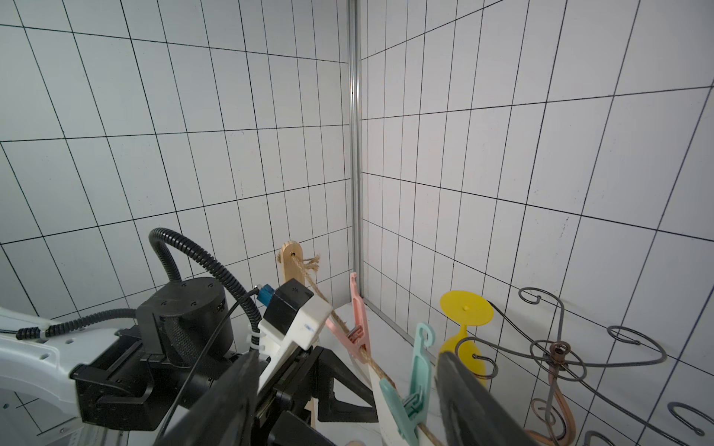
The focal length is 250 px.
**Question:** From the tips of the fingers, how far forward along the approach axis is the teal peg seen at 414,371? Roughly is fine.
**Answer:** 44mm

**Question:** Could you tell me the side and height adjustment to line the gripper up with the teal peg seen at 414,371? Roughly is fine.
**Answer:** 44mm to the right / 66mm down

